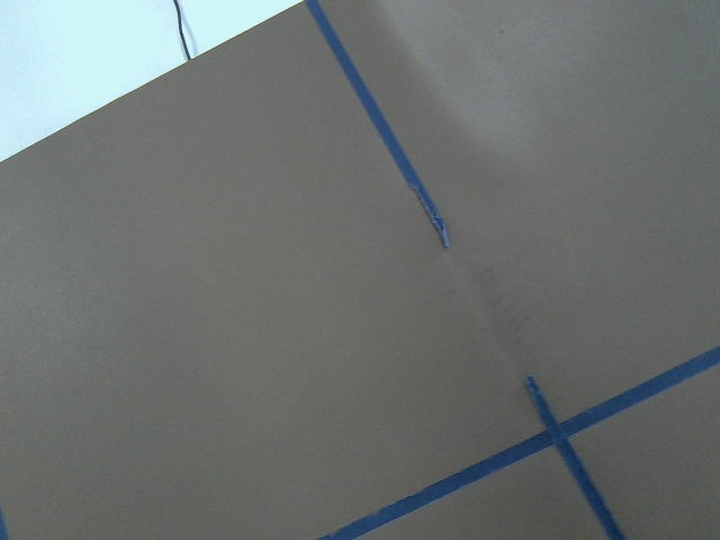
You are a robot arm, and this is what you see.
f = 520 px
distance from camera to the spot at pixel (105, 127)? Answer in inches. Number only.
18.0
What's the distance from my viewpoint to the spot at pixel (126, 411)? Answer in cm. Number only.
39.8
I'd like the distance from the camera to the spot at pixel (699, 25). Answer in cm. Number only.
39.1
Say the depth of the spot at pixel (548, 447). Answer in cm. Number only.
34.8
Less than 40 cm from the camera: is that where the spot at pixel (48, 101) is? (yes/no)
No
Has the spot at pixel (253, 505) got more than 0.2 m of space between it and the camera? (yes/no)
Yes
